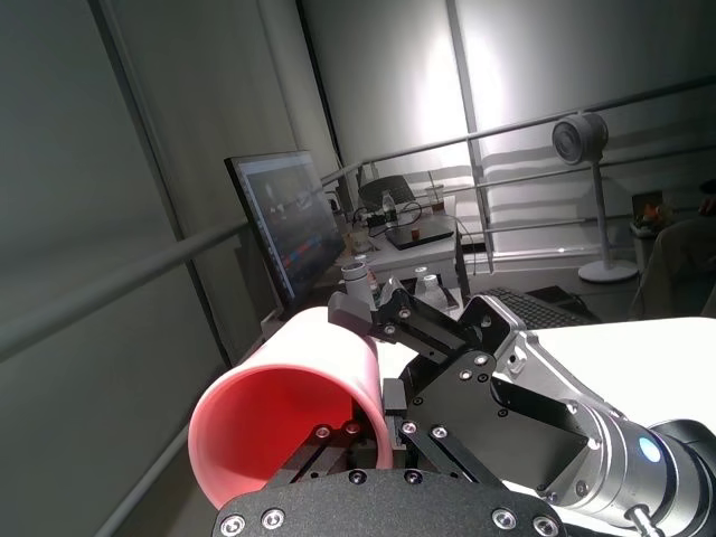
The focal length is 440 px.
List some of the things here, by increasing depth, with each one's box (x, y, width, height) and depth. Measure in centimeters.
clear plastic bottle: [415, 275, 34, 37], 108.3 cm
clear plastic bottle: [413, 266, 15, 30], 112.7 cm
white bottle: [341, 261, 35, 50], 112.8 cm
black computer monitor: [225, 151, 120, 160], 114.6 cm
black keyboard: [477, 288, 117, 42], 114.8 cm
clear plastic bottle: [355, 254, 25, 55], 121.7 cm
black laptop: [385, 222, 69, 29], 173.3 cm
clear plastic bottle: [383, 190, 14, 38], 208.6 cm
white standing fan: [553, 113, 85, 170], 238.1 cm
black mesh chair: [359, 176, 56, 35], 296.4 cm

